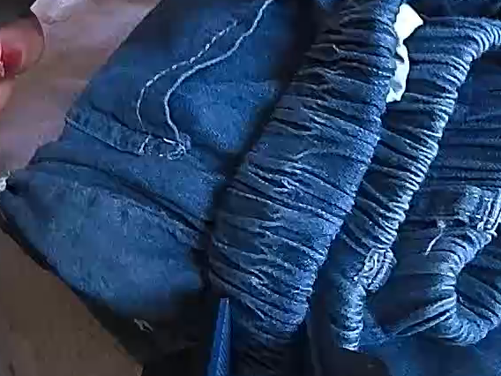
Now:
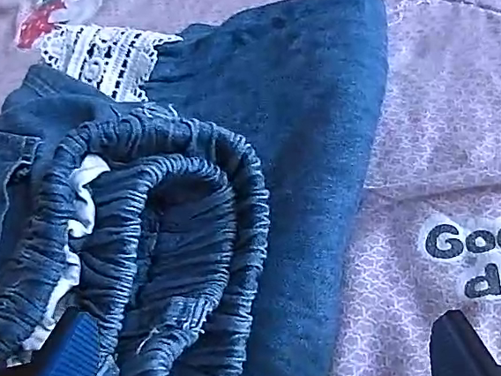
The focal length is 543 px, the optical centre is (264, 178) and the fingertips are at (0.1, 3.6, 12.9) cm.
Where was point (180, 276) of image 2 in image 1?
[464, 156]
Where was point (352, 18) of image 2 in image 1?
out of view
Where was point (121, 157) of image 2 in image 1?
[431, 11]
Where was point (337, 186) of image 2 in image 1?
out of view
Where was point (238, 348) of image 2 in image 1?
out of view
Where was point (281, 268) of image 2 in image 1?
out of view
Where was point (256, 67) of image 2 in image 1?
out of view
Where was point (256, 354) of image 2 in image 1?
out of view
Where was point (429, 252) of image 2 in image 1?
out of view
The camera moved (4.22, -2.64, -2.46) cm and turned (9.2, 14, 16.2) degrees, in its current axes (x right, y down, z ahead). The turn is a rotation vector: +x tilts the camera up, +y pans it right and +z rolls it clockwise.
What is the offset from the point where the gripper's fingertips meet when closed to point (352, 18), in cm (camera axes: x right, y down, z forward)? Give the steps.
Match in image 1: out of view, so can't triangulate
Depth ≈ 20.2 cm
Right of the camera ≈ 3.4 cm
Down from the camera ≈ -6.2 cm
From the fingertips = (right, down, depth) − fingertips = (3.4, -6.2, 20.2) − (0.1, 3.6, 12.9) = (3.3, -9.8, 7.3) cm
Between the fingers? no
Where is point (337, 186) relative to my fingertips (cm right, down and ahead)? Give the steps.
Match in image 1: out of view, so can't triangulate
Depth ≈ 16.5 cm
Right of the camera = (x − centre x) × depth / focal length = (337 − 264) × 16.5 / 543 = 2.2 cm
Down from the camera = (y − centre y) × depth / focal length = (186 − 178) × 16.5 / 543 = 0.2 cm
From the fingertips = (right, down, depth) − fingertips = (2.2, 0.2, 16.5) − (0.1, 3.6, 12.9) = (2.1, -3.4, 3.6) cm
Between the fingers? no
